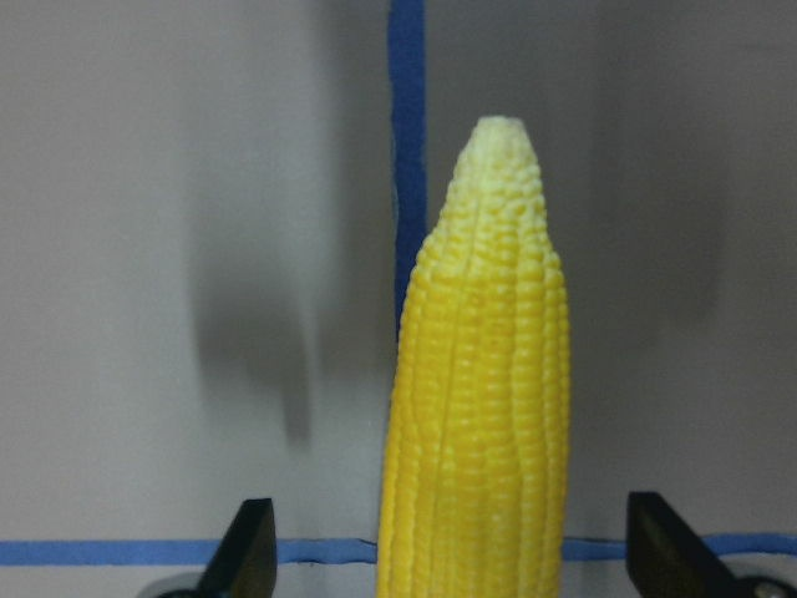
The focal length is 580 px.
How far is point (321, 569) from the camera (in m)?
0.214
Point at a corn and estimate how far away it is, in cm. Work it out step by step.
Pixel: (475, 480)
Edges: (399, 354), (568, 366)
Size in the image = sqrt((568 - 399)^2 + (366 - 354)^2) = 169 px
True size: about 4.4 cm
Distance = focal length * true size / size in the image = 580 * 4.4 / 169 = 15.1 cm
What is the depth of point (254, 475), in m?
0.205
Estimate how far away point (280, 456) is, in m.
0.203
